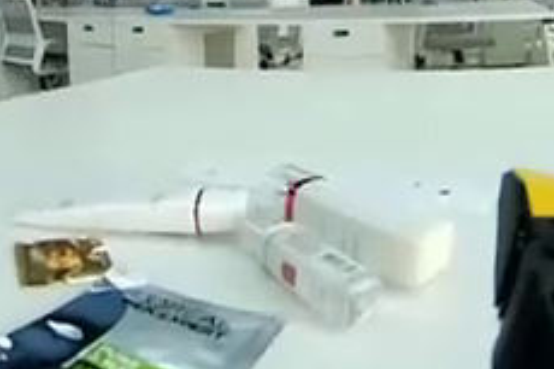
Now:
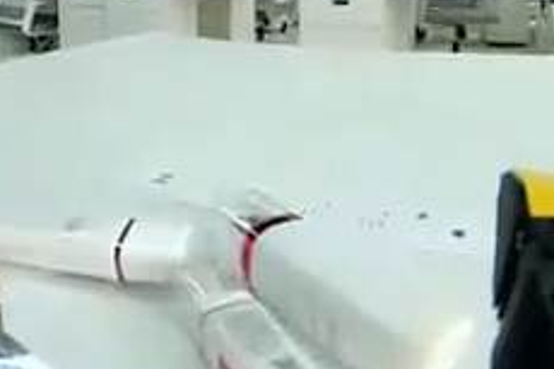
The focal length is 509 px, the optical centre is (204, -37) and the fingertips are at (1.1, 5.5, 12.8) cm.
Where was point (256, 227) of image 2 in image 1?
[294, 186]
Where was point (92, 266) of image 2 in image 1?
[175, 225]
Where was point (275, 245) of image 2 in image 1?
[309, 196]
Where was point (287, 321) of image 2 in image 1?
[322, 239]
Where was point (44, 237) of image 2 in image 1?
[135, 209]
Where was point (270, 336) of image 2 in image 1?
[315, 245]
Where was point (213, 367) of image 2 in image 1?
[275, 274]
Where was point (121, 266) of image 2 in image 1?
[199, 220]
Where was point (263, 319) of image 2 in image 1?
[308, 236]
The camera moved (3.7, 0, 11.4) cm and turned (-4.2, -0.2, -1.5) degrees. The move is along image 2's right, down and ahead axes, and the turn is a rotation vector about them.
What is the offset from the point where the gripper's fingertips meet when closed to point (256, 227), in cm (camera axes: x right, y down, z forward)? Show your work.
Match in image 1: (294, 186)
Lens distortion: noticeable, but triangulation still works here
Corrected for the turn = (294, 186) rotated by (4.2, 0.2, 1.5) degrees = (288, 145)
Shift in y = 145 - 227 = -82 px
Pixels from centre = 145 - (-37) = 182 px
Depth = (focal length · move down - pixels from centre · move ahead) / shift = (509 · 0 - 182 · 11.4) / (-82) = (0 - 2074.8) / (-82) = -2074.8 / (-82) = 25.3 cm
Right of the camera ≈ 2.9 cm
Down from the camera ≈ 14.7 cm
From the fingertips = (right, down, depth) - fingertips = (2.9, 14.7, 25.3) - (1.1, 5.5, 12.8) = (1.8, 9.2, 12.5) cm
If I closed now, would that point be between the fingertips? no
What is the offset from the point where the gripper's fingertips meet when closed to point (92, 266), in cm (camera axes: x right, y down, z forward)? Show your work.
Match in image 1: (175, 225)
Lens distortion: too large to triangulate
Estimated depth ≈ 23.7 cm
Right of the camera ≈ -6.1 cm
Down from the camera ≈ 16.6 cm
From the fingertips = (right, down, depth) - fingertips = (-6.1, 16.6, 23.7) - (1.1, 5.5, 12.8) = (-7.2, 11.1, 10.9) cm
If I closed now, would that point be between the fingertips? no
